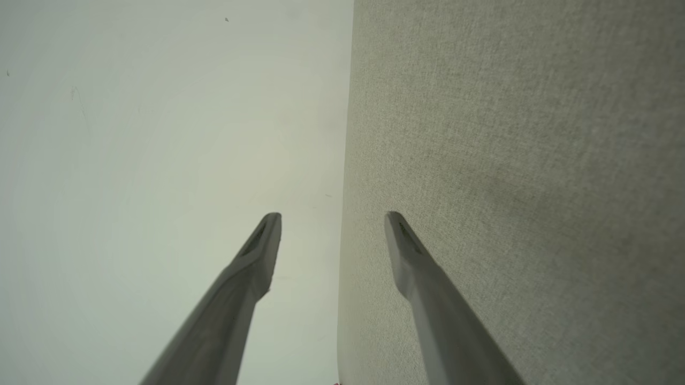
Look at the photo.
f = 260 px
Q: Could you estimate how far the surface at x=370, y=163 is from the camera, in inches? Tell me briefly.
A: The surface at x=370, y=163 appears at a camera distance of 11.4 in.
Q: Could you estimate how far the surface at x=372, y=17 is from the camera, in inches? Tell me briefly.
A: The surface at x=372, y=17 appears at a camera distance of 11.1 in.
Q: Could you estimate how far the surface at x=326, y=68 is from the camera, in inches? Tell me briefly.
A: The surface at x=326, y=68 appears at a camera distance of 21.0 in.
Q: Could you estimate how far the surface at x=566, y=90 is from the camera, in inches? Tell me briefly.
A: The surface at x=566, y=90 appears at a camera distance of 3.5 in.
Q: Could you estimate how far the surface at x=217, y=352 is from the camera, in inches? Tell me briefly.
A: The surface at x=217, y=352 appears at a camera distance of 2.3 in.
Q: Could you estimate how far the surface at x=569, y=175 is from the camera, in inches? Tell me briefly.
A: The surface at x=569, y=175 appears at a camera distance of 3.6 in.
